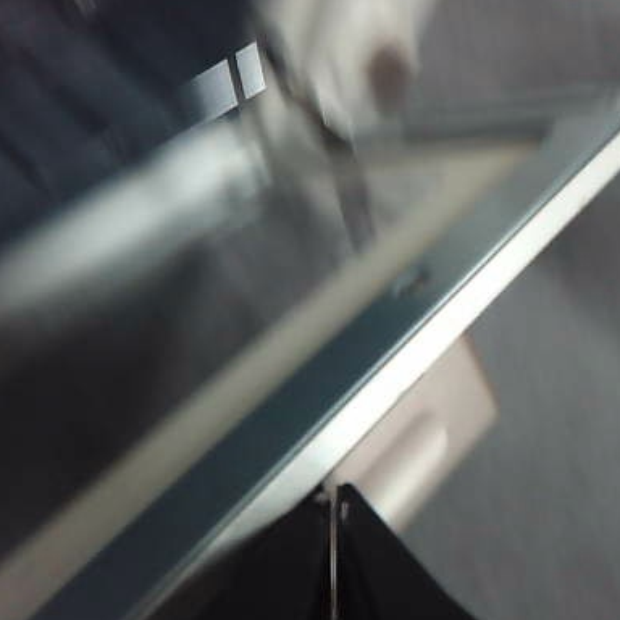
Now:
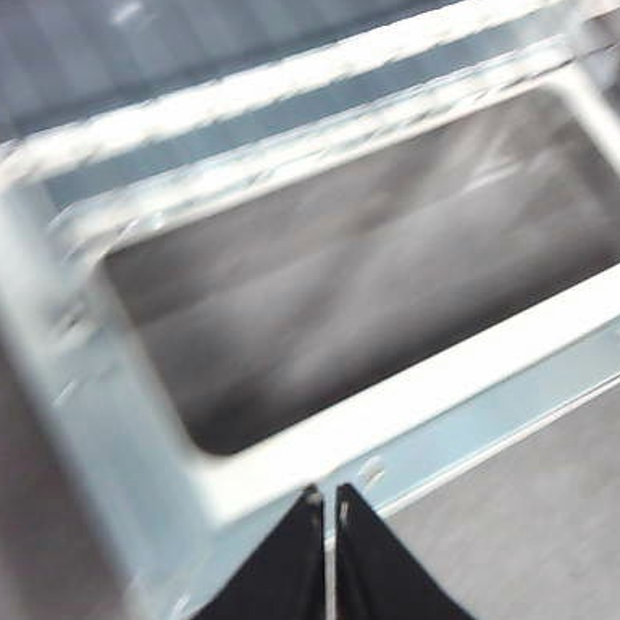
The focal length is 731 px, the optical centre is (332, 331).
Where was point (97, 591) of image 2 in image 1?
out of view
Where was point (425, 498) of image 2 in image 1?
out of view
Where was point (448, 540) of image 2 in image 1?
out of view
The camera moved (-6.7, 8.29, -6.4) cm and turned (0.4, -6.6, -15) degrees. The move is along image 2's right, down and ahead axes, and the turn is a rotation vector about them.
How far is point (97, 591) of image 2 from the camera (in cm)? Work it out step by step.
In image 1: out of view, so can't triangulate
Estimated depth ≈ 25.8 cm
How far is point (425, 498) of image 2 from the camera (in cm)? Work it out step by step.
In image 1: out of view, so can't triangulate
Estimated depth ≈ 29.4 cm
